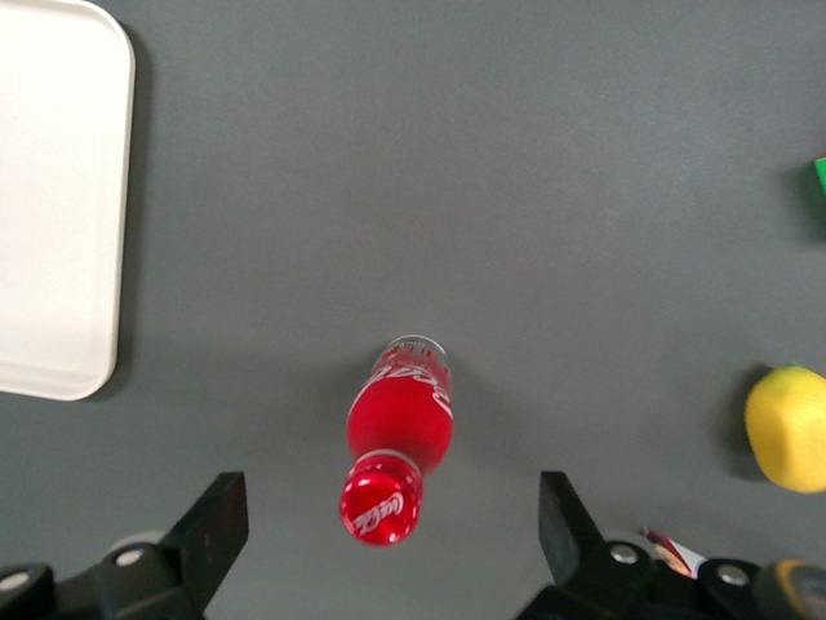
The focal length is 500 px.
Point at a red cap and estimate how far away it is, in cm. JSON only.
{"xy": [382, 487], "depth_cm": 16.6}
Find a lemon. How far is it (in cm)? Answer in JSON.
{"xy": [787, 401], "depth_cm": 31.0}
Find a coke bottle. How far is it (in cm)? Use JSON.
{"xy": [400, 420], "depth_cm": 21.6}
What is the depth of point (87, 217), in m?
0.340
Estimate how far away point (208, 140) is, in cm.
33.3
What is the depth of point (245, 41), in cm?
32.5
